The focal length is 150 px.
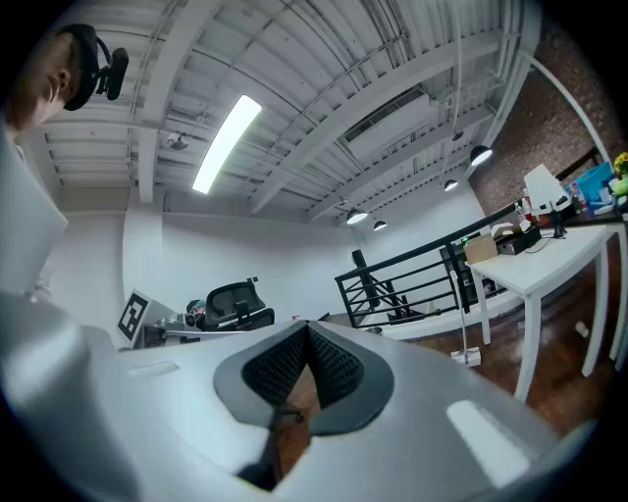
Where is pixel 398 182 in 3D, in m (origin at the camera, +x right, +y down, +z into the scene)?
(2.923, -2.221, 4.262)

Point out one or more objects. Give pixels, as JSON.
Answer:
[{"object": "dustpan", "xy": [472, 358]}]

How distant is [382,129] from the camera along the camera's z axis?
1.683 metres

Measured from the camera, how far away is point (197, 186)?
4.390 feet

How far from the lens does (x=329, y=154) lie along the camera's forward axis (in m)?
2.394

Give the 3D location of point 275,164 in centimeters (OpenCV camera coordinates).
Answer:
(-59.6, -141.9, 222.5)

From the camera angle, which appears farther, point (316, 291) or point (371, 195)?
point (371, 195)

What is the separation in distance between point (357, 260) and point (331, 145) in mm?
2195

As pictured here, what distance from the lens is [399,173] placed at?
145.64 inches

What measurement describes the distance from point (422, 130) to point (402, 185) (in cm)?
222.0

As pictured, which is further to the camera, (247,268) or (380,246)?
(380,246)

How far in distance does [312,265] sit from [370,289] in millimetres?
1612

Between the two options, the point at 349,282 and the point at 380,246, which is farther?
the point at 380,246

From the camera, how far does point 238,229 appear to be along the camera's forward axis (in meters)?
2.634

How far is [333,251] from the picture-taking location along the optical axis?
477.0cm

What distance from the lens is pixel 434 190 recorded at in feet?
15.658

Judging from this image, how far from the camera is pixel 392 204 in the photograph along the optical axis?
5.876m

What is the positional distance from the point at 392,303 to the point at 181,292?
4.748 metres
